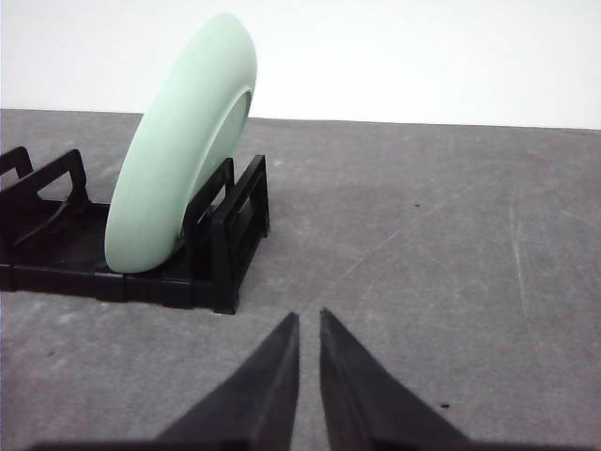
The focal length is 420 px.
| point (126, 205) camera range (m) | 0.232 |
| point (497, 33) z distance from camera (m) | 0.625 |
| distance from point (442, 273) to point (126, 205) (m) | 0.246 |
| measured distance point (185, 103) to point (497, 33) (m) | 0.566 |
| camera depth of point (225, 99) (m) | 0.255 |
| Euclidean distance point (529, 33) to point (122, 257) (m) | 0.637 |
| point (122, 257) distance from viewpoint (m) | 0.261 |
